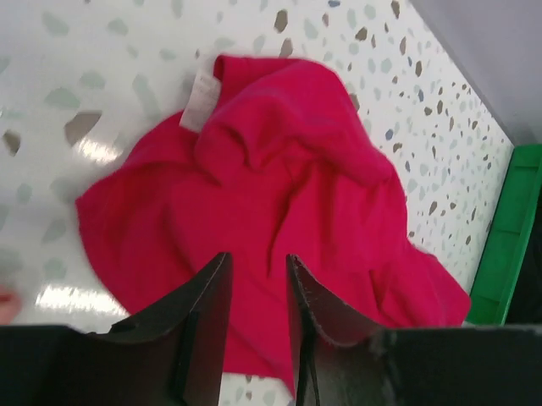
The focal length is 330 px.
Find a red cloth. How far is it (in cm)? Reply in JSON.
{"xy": [283, 175], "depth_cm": 29.4}
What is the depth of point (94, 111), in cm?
20.5
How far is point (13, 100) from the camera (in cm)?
18.1
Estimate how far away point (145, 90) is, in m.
0.222
